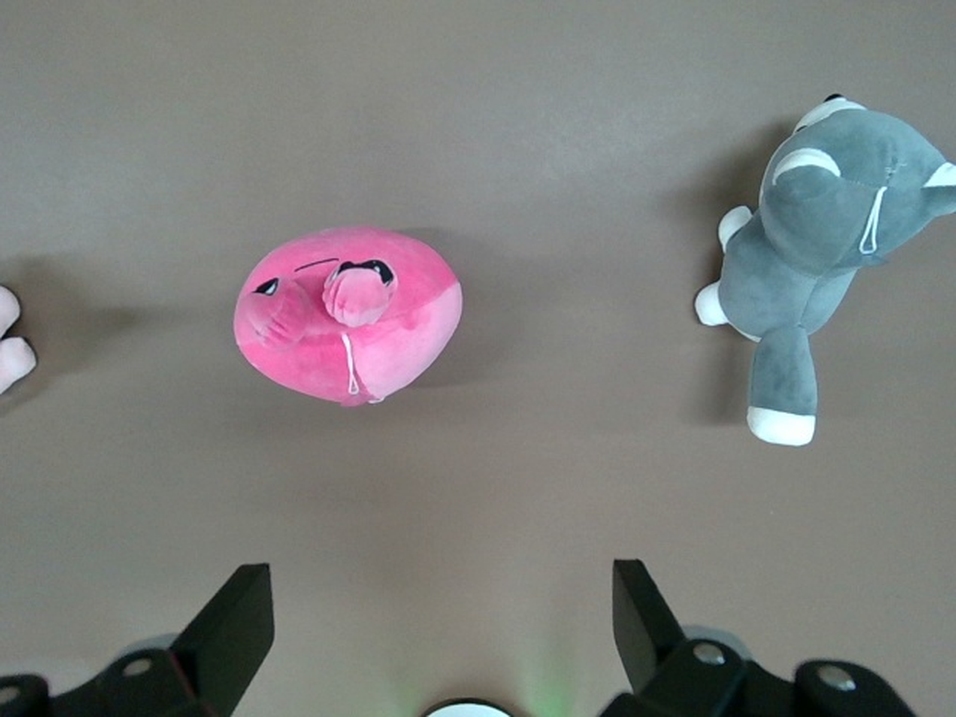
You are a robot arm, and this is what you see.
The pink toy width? approximately 16.1 centimeters
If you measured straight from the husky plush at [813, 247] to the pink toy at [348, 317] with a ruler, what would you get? approximately 33.8 centimeters
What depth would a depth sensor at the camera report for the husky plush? approximately 42.1 centimeters
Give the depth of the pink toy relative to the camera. approximately 37.8 centimeters
